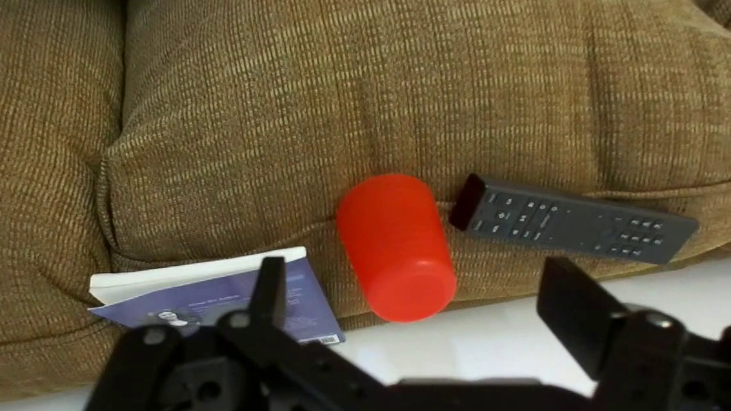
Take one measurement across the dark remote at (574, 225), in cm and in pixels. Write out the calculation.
True size: about 18.0 cm
Edge pixels: (456, 202), (682, 247)
Size in pixels = sqrt((682 - 456)^2 + (247 - 202)^2) = 230 px
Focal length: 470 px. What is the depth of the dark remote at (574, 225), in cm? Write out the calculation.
Depth = focal length * true size / size in pixels = 470 * 18.0 / 230 = 36.8 cm
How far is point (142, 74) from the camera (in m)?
0.399
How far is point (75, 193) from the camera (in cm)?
36.8
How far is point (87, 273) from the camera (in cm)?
35.8
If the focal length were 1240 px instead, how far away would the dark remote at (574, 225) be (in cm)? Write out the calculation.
Depth = focal length * true size / size in pixels = 1240 * 18.0 / 230 = 97.0 cm
